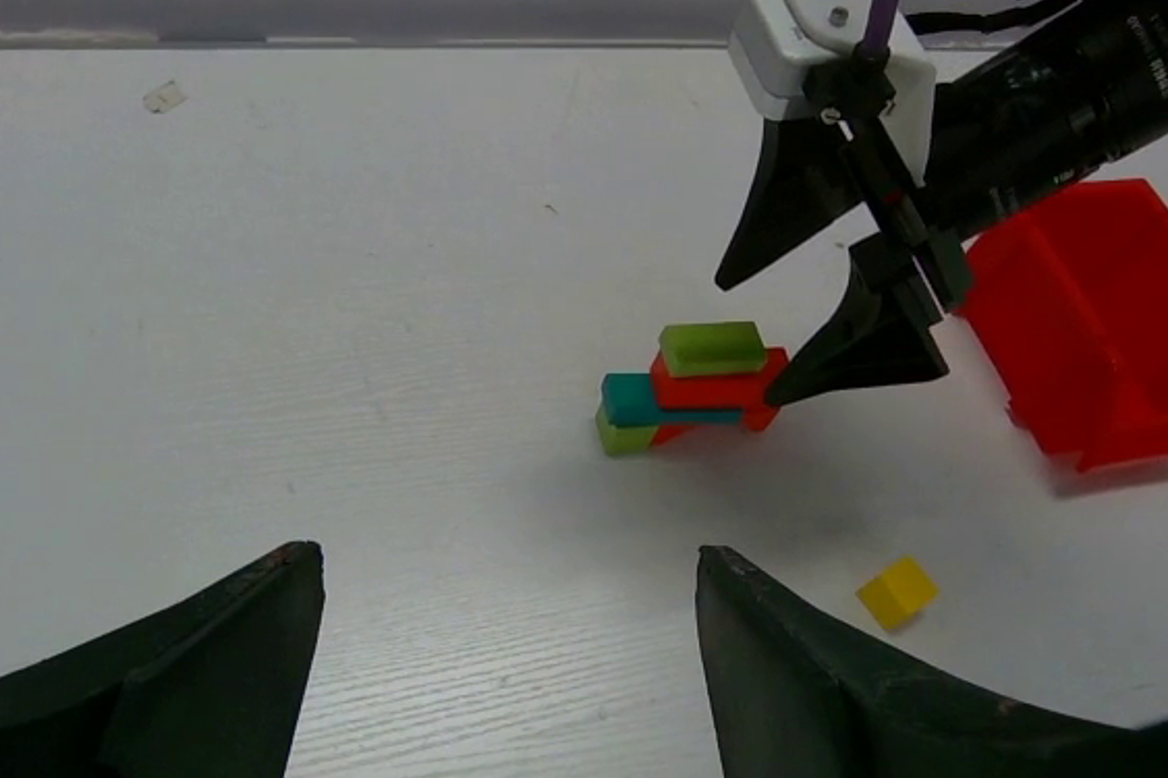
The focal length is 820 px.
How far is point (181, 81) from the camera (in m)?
0.546
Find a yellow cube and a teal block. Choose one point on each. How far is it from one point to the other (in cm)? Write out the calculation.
Yellow cube: at (903, 588), depth ~ 41.5 cm
Teal block: at (625, 391), depth ~ 43.1 cm
Offset in the image plane ~ 17.4 cm
Depth offset = 43.1 - 41.5 = 1.6 cm
Total distance = sqrt(offset in the image plane**2 + depth offset**2) = sqrt(17.4**2 + 1.6**2) = 17.5 cm
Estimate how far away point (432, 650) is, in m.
0.387
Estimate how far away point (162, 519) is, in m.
0.397
